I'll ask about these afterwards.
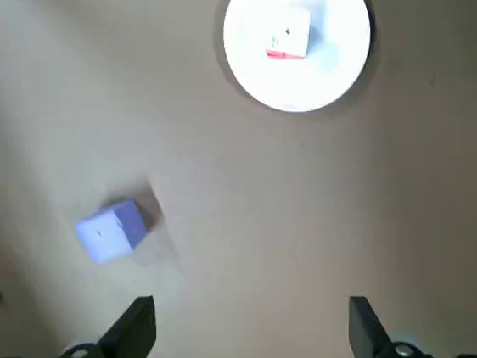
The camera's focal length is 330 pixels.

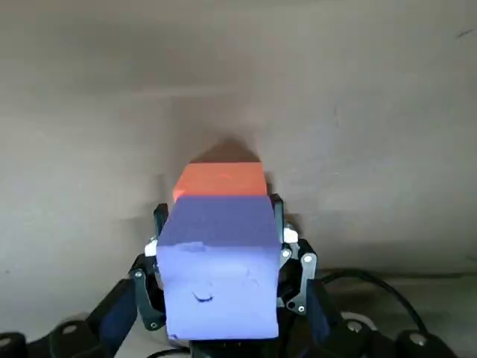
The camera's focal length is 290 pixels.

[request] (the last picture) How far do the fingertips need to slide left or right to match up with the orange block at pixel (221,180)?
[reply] The lateral shift required before the jaws line up with the orange block at pixel (221,180) is 0.5 cm left.
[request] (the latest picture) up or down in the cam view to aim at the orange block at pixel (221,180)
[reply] In image space, the end effector points at the orange block at pixel (221,180) after moving up.
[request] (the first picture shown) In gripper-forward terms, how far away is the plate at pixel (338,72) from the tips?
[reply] Projected onto the approach axis, the distance from the fingertips to the plate at pixel (338,72) comes to 29.1 cm.
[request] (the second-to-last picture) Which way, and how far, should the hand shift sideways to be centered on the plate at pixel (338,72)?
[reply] In the left-right direction, the plate at pixel (338,72) is displaced from the claw by 9.3 cm right.
